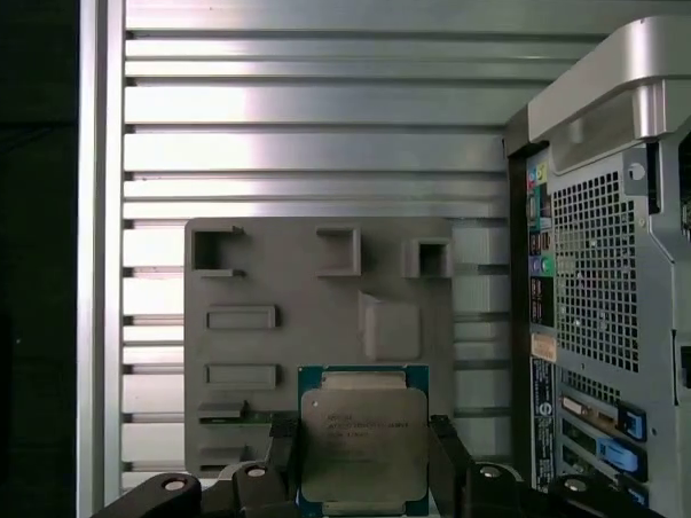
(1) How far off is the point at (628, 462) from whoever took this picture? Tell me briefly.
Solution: Roughly 25 cm.
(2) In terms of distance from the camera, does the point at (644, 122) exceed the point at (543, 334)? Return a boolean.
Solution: false
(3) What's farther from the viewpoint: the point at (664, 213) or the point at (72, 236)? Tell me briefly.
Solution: Probably the point at (72, 236).
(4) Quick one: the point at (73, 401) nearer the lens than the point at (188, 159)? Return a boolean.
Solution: false
